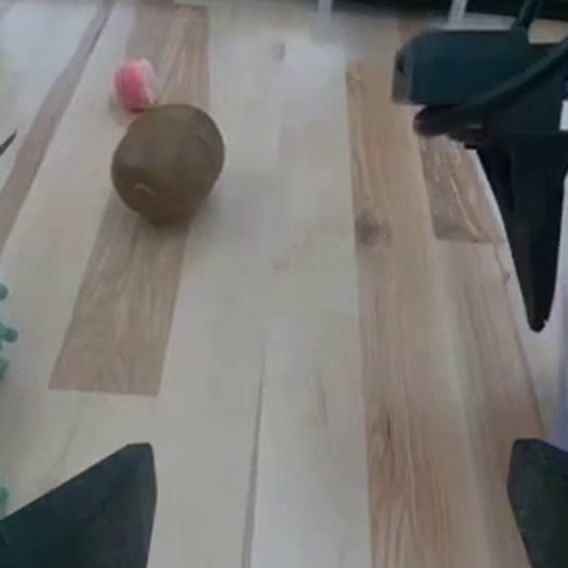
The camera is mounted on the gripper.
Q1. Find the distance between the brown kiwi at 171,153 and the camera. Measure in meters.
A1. 0.315 meters, roughly.

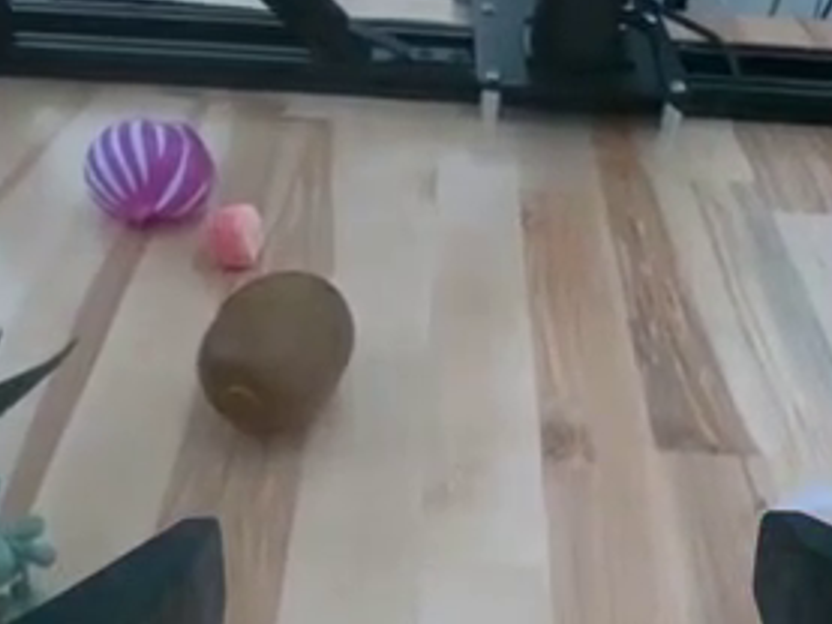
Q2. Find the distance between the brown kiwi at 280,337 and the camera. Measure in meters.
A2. 0.345 meters, roughly.

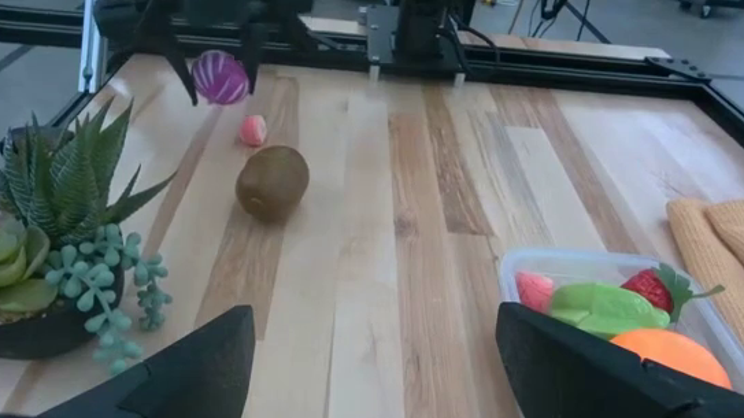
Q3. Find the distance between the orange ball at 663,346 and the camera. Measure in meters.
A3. 0.202 meters, roughly.

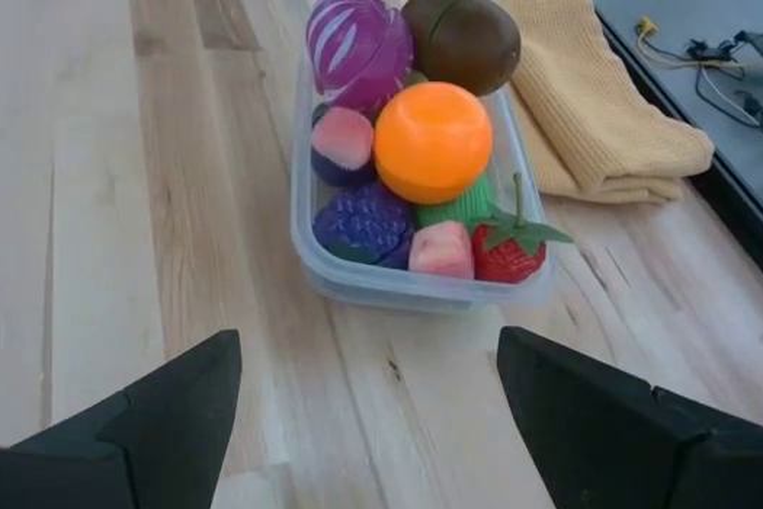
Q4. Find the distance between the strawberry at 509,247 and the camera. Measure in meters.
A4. 0.194 meters, roughly.

